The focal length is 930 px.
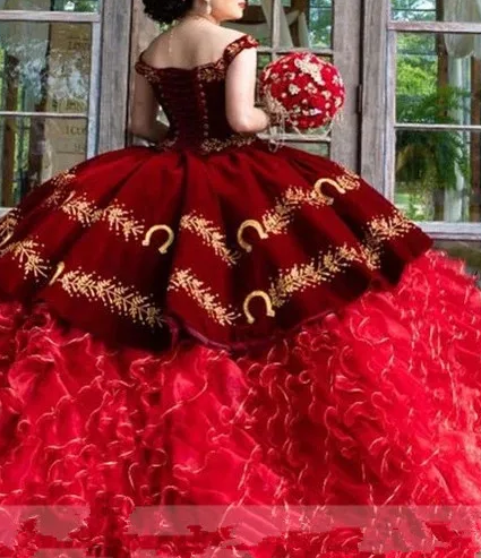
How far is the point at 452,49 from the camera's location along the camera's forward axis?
373 cm

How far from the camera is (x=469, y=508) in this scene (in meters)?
2.10

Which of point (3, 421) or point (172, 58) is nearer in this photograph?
point (3, 421)

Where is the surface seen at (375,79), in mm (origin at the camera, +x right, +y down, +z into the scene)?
(532, -788, 3665)

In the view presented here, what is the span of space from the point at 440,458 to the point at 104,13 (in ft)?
7.69

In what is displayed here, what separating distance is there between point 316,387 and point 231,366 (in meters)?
0.20

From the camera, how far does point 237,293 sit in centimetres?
227

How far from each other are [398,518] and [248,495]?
0.33 metres

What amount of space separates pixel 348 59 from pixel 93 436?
2.16 metres

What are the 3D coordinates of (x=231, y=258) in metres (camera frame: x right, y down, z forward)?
(-0.02, -0.05, 2.32)

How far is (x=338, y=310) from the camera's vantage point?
2.24 metres

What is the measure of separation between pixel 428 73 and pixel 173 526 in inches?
94.7

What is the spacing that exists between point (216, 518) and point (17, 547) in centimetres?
42

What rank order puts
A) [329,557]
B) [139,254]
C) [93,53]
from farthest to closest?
[93,53], [139,254], [329,557]

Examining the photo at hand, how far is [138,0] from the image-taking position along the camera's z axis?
363 centimetres

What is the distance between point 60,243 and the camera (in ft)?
7.66

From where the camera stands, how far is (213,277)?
88.5 inches

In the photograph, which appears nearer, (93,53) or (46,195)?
(46,195)

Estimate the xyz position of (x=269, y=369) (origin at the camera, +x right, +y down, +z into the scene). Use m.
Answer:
(0.07, 0.22, 2.23)

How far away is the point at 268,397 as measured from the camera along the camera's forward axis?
7.20 feet

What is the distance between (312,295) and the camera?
2.24 m

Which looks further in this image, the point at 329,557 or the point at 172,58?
the point at 172,58

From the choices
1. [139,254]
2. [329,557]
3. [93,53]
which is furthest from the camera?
[93,53]
